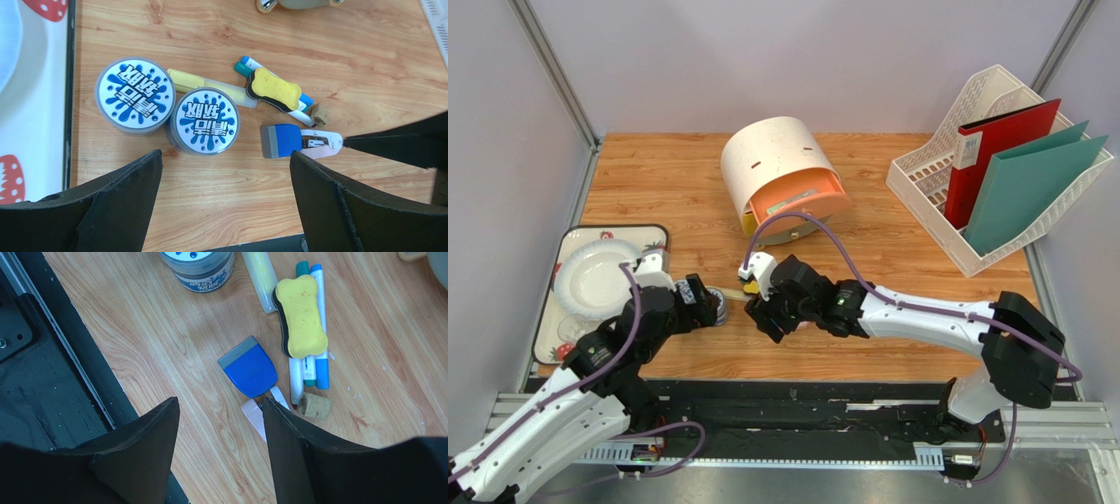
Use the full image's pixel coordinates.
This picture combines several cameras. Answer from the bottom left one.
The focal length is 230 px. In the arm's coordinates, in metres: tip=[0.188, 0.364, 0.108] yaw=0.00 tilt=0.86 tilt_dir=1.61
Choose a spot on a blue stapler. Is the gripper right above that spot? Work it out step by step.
Blue stapler: pixel (248, 368)
Spot straight below the gripper: (225, 391)
Gap right in the picture ≈ 0.023 m
Gap up in the picture ≈ 0.023 m
Picture right, in the arm's axes = (cos(yaw), sin(yaw)) = (cos(0.00), sin(0.00)) = (1.000, 0.000)
Picture up, in the arm's axes = (-sin(yaw), cos(yaw)) = (0.000, 1.000)
Move = gap right × picture right + gap up × picture up = 0.023 × (1.000, 0.000) + 0.023 × (0.000, 1.000) = (0.023, 0.023) m
Goal = tip + move = (0.188, 0.364) + (0.023, 0.023) = (0.211, 0.387) m
Length of the move = √(0.023² + 0.023²) = 0.033 m
Lined up (within 0.02 m)? 0.033 ≥ 0.02, so no
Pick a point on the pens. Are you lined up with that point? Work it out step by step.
Pens: pixel (322, 370)
Spot straight below the gripper: (225, 391)
Gap right in the picture ≈ 0.096 m
Gap up in the picture ≈ 0.022 m
Picture right, in the arm's axes = (cos(yaw), sin(yaw)) = (cos(0.00), sin(0.00)) = (1.000, 0.000)
Picture up, in the arm's axes = (-sin(yaw), cos(yaw)) = (0.000, 1.000)
Move = gap right × picture right + gap up × picture up = 0.096 × (1.000, 0.000) + 0.022 × (0.000, 1.000) = (0.096, 0.022) m
Goal = tip + move = (0.188, 0.364) + (0.096, 0.022) = (0.284, 0.386) m
Length of the move = √(0.096² + 0.022²) = 0.098 m
Lined up (within 0.02 m)? 0.098 ≥ 0.02, so no
